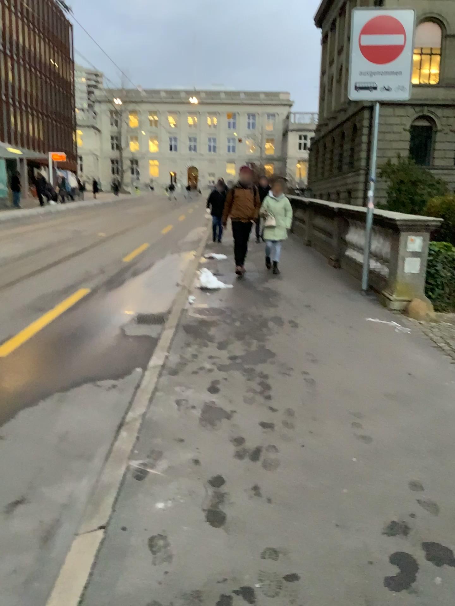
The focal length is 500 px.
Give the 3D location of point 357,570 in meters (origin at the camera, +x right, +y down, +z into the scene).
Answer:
(0.52, 1.08, 1.99)

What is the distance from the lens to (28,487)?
2.69 metres

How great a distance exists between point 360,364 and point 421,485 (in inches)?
68.1

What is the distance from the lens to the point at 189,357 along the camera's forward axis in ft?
14.6

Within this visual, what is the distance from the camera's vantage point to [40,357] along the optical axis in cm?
459

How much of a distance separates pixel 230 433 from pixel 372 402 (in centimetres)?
107

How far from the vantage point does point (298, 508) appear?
2363mm

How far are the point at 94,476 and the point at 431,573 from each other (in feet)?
5.65

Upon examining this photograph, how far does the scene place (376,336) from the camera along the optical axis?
196 inches

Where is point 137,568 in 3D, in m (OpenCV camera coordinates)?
(-0.36, 1.09, 2.02)

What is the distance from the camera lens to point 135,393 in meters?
3.87

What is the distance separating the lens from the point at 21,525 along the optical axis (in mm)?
2410

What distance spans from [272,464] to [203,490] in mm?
432

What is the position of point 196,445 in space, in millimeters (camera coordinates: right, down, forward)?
(-175, 875, 2967)

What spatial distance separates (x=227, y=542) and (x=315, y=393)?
5.50 ft

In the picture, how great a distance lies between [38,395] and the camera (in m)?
3.87

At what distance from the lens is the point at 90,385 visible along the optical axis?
4.05 metres
